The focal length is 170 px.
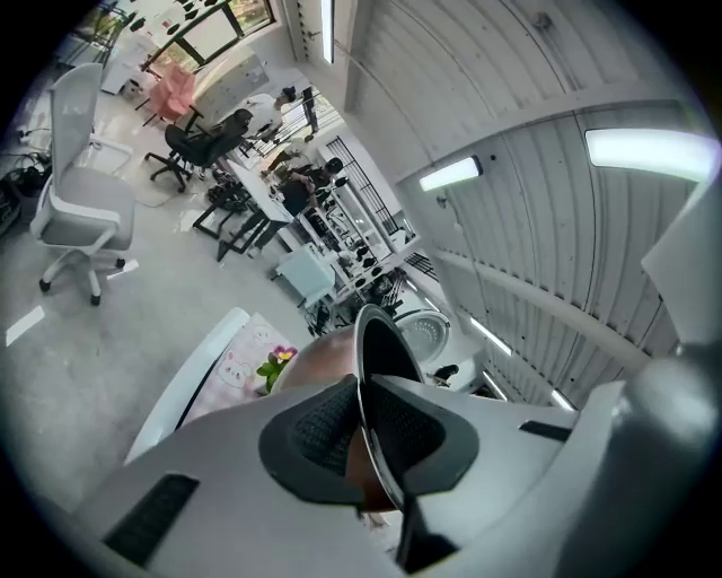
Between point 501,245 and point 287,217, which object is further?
point 501,245

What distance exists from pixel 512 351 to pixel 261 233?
14.437 feet

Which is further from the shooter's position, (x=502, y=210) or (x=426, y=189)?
(x=426, y=189)

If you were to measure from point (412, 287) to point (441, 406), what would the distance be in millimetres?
4987

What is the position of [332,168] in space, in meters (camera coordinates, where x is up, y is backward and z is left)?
(1.380, -1.646, 0.300)

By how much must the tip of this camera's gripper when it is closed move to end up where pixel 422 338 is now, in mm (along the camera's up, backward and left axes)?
(-84, -383, -184)

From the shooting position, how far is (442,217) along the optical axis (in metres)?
2.89

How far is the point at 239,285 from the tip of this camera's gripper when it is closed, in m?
1.86

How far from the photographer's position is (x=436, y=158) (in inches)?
72.60

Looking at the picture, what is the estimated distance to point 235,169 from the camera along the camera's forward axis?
108.1 cm

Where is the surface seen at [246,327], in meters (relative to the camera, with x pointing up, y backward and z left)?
(-0.099, -0.427, 0.317)

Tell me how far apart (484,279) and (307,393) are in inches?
139.34

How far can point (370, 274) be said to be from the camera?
3.59m

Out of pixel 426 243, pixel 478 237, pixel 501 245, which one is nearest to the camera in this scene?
pixel 501 245

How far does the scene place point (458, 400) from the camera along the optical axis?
0.07 metres

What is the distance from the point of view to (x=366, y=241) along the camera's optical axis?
3377 mm

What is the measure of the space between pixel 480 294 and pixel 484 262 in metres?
0.84

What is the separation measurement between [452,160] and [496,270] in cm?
175.2

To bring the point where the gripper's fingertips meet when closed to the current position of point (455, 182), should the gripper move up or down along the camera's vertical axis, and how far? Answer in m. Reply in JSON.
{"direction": "up", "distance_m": 1.301}

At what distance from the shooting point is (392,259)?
12.662ft

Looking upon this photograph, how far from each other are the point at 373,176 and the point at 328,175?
8.019 feet

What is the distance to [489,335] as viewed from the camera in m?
2.82

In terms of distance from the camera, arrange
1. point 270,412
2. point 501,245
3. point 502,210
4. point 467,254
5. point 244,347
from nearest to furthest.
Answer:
point 270,412
point 244,347
point 502,210
point 501,245
point 467,254

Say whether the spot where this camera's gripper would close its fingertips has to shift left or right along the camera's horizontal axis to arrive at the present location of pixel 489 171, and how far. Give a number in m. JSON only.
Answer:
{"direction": "right", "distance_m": 1.419}

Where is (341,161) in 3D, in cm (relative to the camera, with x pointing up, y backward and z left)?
(146.1, -163.1, 20.1)

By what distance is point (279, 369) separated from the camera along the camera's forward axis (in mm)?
310
